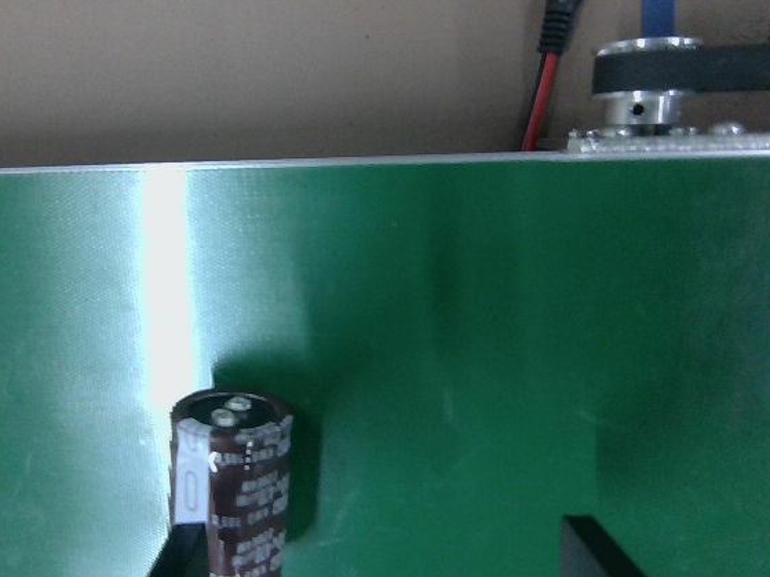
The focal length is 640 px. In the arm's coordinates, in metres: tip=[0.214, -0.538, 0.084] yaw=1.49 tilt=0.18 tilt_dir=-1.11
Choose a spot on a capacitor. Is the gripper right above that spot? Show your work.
Capacitor: at (229, 441)
Going straight down, the gripper lands at: (385, 506)
Offset right in the picture ≈ -0.034 m
Offset up in the picture ≈ 0.028 m
Picture right, in the arm's axes = (cos(yaw), sin(yaw)) = (cos(1.49), sin(1.49)) = (0.081, 0.997)
Picture up, in the arm's axes = (-sin(yaw), cos(yaw)) = (-0.997, 0.081)
Move = offset right · picture right + offset up · picture up = -0.034 · (0.081, 0.997) + 0.028 · (-0.997, 0.081) = (-0.031, -0.032) m
Target = tip + move = (0.214, -0.538) + (-0.031, -0.032) = (0.183, -0.570) m
Distance to move = √((-0.031)² + (-0.032)²) = 0.045 m
Lined up (within 0.02 m)? 0.045 ≥ 0.02, so no
